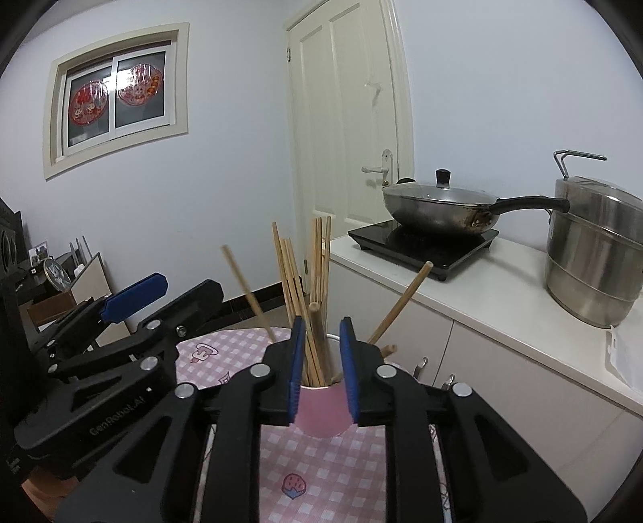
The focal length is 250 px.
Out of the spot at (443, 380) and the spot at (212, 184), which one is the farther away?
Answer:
the spot at (212, 184)
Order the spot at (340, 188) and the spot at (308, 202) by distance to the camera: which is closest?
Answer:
the spot at (340, 188)
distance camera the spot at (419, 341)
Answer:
roughly 0.433 m
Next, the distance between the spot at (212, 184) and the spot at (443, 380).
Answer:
roughly 1.521 m
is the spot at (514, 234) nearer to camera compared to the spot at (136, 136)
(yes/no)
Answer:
yes
